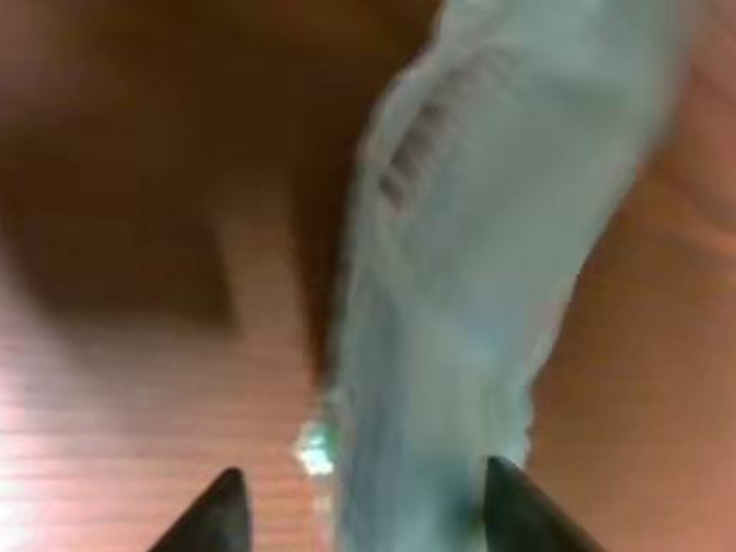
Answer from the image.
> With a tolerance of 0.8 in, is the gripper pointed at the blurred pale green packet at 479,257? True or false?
False.
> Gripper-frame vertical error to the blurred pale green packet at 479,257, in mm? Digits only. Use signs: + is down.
-27
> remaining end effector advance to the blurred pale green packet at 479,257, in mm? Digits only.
54
